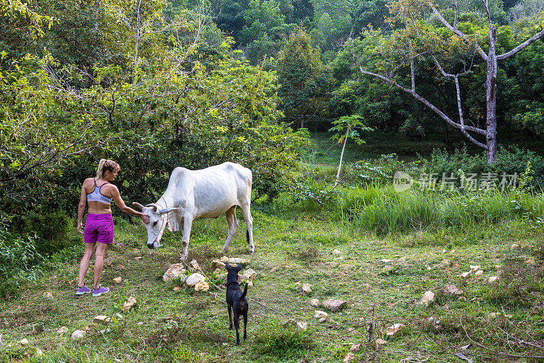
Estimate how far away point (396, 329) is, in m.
3.803
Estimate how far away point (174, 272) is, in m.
5.398
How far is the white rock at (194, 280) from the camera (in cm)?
508.6
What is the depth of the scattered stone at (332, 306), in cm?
451.6
